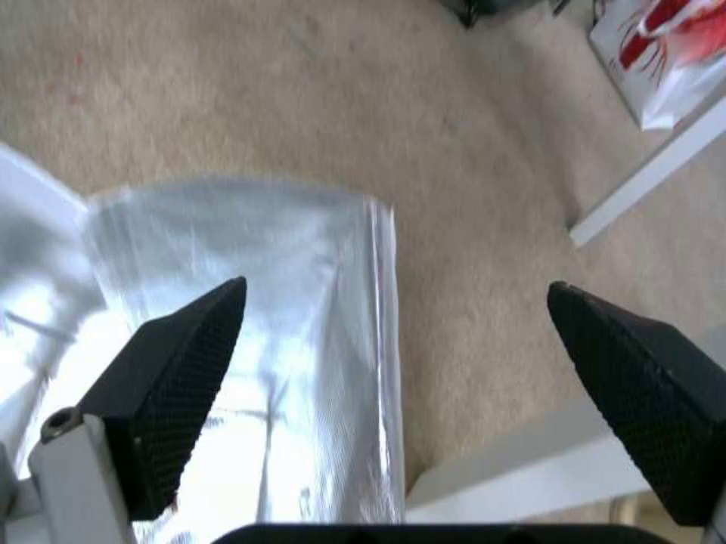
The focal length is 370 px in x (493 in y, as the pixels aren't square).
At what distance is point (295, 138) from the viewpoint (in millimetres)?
684

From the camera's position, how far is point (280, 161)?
639 mm

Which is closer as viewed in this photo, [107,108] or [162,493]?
[162,493]

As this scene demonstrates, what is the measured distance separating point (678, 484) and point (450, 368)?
0.469 metres

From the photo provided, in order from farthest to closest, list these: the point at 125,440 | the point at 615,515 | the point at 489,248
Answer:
the point at 489,248, the point at 615,515, the point at 125,440

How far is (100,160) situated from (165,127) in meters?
0.111

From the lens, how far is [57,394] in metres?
0.332

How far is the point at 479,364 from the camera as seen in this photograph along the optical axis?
1.829ft

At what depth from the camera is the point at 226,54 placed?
73.5cm

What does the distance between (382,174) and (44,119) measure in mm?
525

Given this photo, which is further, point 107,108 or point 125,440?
point 107,108

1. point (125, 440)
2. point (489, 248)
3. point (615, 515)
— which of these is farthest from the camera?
point (489, 248)

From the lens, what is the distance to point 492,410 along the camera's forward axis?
0.521 metres

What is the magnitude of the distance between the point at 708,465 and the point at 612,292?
2.914ft

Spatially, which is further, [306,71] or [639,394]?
[306,71]

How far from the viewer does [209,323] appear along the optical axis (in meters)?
0.093

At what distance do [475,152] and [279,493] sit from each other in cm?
73.6

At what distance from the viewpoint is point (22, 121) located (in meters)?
0.477

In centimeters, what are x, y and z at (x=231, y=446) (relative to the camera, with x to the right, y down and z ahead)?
(-13.4, 12.8, 36.7)

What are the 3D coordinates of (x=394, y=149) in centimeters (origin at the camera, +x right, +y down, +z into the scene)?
(6.2, -20.6, 78.6)

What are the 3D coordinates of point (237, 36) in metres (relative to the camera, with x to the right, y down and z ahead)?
(-0.276, -0.389, 0.781)

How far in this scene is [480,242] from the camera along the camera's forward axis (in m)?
0.734
